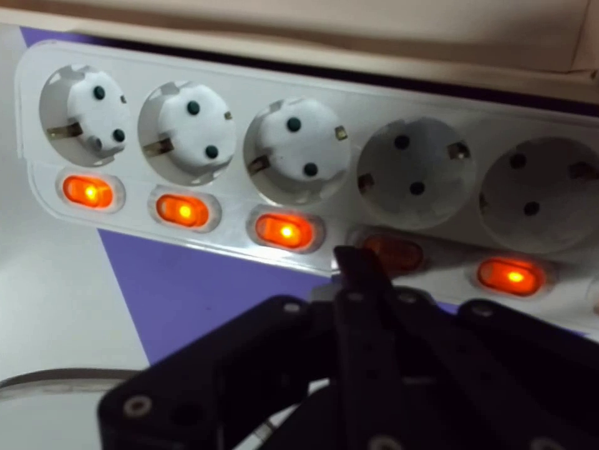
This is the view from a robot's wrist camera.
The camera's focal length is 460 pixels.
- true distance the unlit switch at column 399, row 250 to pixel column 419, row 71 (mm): 65
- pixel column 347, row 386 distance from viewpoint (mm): 85
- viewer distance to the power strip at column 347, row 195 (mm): 169
